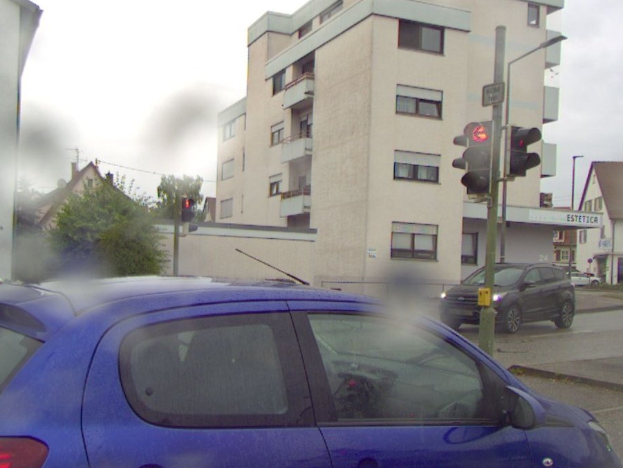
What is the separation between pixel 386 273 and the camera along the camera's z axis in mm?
30588

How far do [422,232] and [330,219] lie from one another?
13.6ft

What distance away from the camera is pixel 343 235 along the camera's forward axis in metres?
31.4

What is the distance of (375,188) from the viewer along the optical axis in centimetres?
3047

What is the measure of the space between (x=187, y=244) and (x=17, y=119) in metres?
6.56

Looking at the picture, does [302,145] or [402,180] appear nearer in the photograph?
[402,180]

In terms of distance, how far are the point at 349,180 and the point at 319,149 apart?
318 centimetres

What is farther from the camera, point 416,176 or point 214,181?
point 214,181

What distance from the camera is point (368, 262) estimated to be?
3019 centimetres

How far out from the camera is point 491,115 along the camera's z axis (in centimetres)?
854

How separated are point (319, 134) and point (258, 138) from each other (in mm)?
6974

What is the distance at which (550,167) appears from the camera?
123 ft

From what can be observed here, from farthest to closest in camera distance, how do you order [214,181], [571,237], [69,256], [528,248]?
[571,237], [214,181], [528,248], [69,256]

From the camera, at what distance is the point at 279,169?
37.5 metres

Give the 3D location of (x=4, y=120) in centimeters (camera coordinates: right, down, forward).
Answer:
(-926, -335, 1961)

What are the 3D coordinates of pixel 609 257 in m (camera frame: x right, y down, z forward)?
(29.21, 2.44, 73.85)

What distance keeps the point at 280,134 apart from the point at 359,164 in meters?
7.57

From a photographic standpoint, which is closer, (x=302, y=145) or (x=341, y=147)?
(x=341, y=147)

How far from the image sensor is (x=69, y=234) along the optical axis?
56.3 ft

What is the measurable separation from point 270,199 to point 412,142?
9755 millimetres

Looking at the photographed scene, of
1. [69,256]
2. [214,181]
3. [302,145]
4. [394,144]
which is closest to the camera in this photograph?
[69,256]

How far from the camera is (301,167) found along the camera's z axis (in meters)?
36.5

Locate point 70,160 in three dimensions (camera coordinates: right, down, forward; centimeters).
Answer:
(-2411, -717, 6585)
